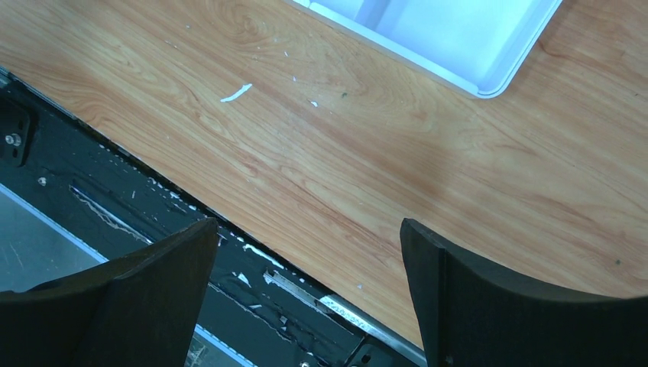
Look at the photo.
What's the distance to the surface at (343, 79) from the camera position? 10.2 inches
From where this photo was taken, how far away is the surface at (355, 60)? 10.0 inches
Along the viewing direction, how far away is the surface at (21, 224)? 15.5 inches
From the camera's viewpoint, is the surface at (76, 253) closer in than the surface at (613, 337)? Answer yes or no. no
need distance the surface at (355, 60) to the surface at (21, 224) 17.3 inches
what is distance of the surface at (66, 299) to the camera 2.4 inches
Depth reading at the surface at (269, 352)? 13.0 inches
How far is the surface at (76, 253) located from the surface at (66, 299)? 15.8 inches
